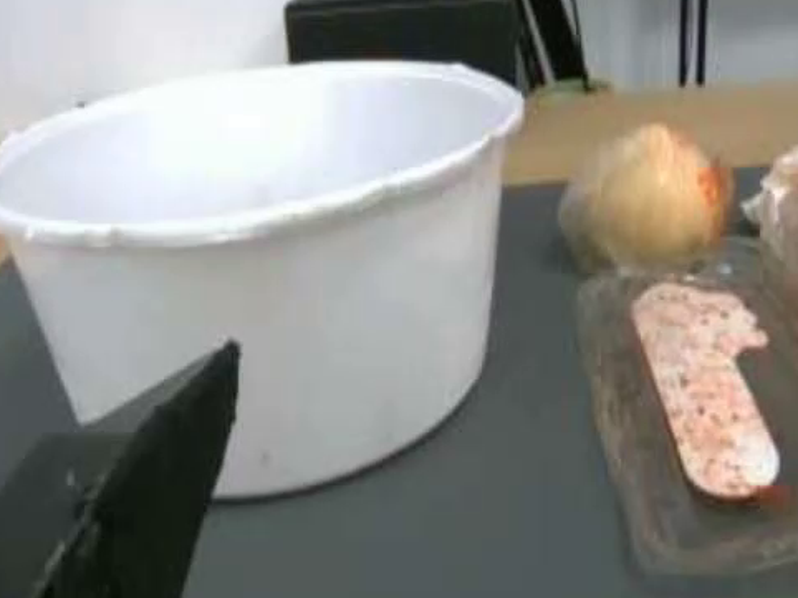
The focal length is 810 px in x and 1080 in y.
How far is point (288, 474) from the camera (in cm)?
31.0
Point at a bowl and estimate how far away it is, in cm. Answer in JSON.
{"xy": [267, 259], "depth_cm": 26.6}
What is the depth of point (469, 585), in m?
0.275
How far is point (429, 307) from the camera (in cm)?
31.4
